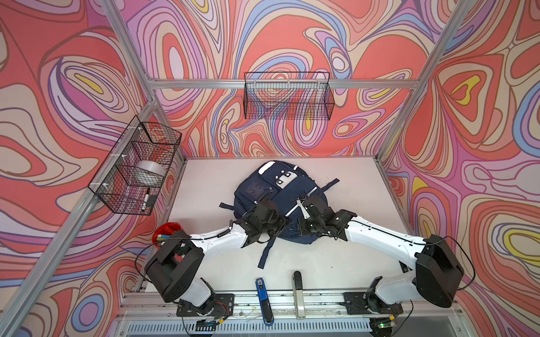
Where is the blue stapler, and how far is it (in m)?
(261, 291), 0.740 m
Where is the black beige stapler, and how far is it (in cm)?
(297, 276), 76.2 cm
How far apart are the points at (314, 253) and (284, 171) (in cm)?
40.9
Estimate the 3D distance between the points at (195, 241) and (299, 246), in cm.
52.8
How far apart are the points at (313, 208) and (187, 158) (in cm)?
92.2
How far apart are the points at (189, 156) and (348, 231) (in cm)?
104.0
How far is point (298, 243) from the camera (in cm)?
87.3
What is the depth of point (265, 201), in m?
0.70
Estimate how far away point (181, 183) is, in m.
1.11
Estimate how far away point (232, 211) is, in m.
0.99
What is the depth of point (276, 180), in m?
1.00
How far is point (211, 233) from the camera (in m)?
0.53
